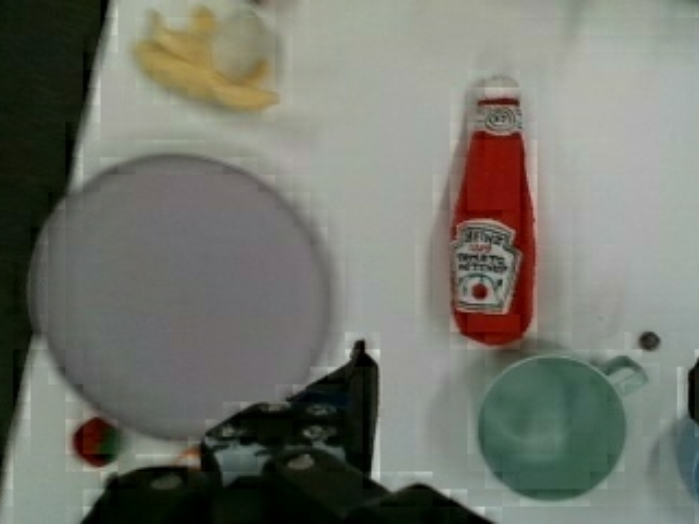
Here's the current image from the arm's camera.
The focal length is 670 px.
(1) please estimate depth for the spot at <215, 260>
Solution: Looks like 53.0 centimeters.
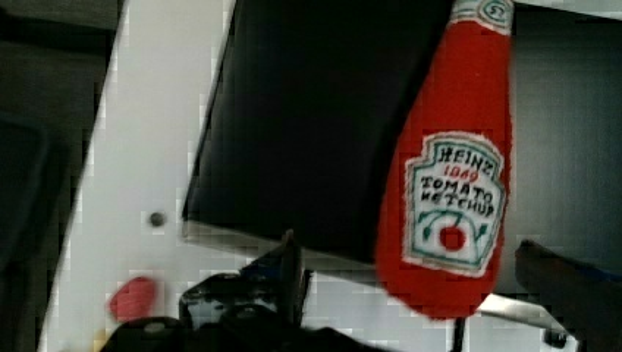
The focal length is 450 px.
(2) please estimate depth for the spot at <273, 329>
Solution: Looks like 9.5 centimeters.
